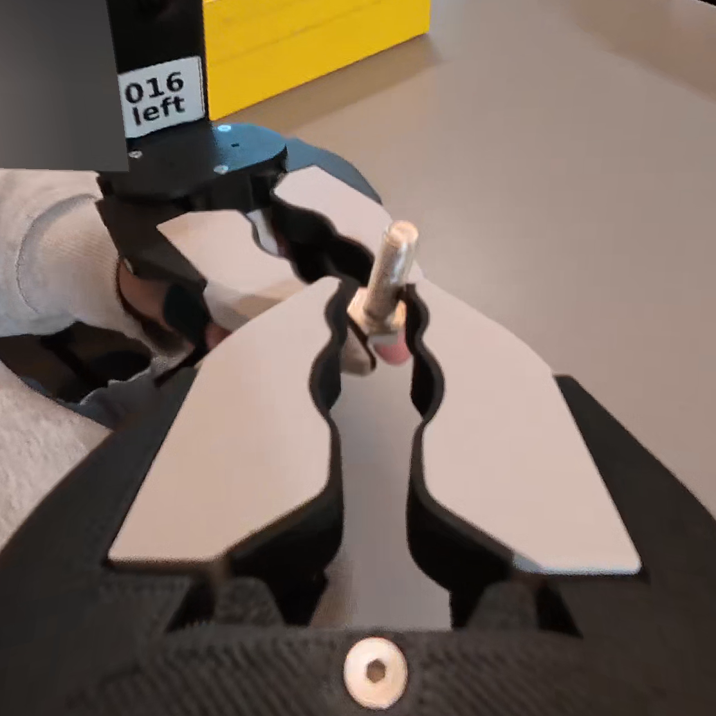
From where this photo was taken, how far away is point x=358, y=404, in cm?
28.3
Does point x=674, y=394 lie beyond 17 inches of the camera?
No
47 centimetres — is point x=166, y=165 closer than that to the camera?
Yes
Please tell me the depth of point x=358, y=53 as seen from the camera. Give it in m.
0.507
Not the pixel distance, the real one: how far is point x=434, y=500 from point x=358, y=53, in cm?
54.7
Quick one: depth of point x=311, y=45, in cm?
47.4
